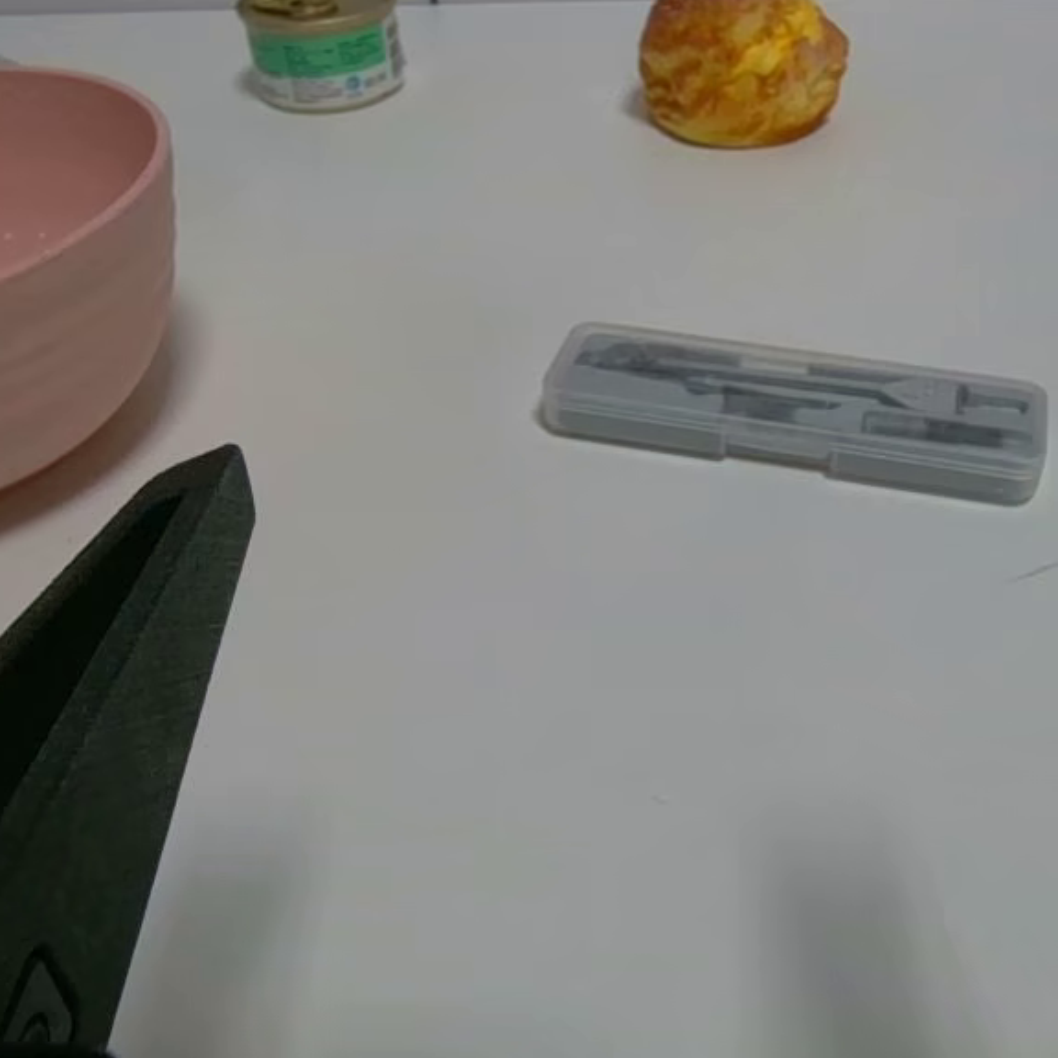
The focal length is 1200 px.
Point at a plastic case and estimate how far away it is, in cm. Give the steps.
Location: (794, 414)
Edges: (549, 371), (1048, 449)
Apparent size = √((1048 − 549)² + (449 − 371)²) = 505 px
Real size ≈ 12.9 cm
Depth = focal length × real size ÷ apparent size = 1200 × 12.9 ÷ 505 = 30.7 cm
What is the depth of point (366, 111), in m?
0.49
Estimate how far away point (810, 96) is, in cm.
43.4
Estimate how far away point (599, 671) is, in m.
0.26
